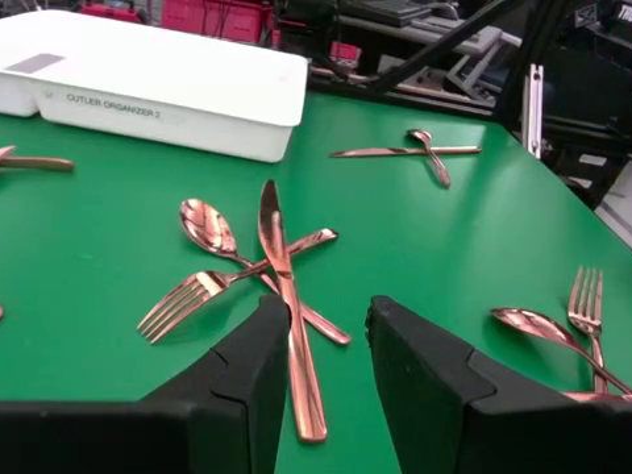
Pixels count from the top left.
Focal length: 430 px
### hand lined up w/ the knife at (308, 408) to within 0.05 meters?
No.

### With 0.1 meters more along my pointing direction, would I still be short of the knife at (308, 408)?
No.

### For alignment with the copper spoon at (524, 320), would you move the gripper left or right?
Right.

### What's the approach distance from the fingertips to the copper spoon at (524, 320)?
0.155 meters.

### Am I to the right of the fork at (586, 294), meaning I should slide left?
No.

### Along the tool's pointing axis, how far past the tip is the fork at (586, 294)?
0.218 meters.

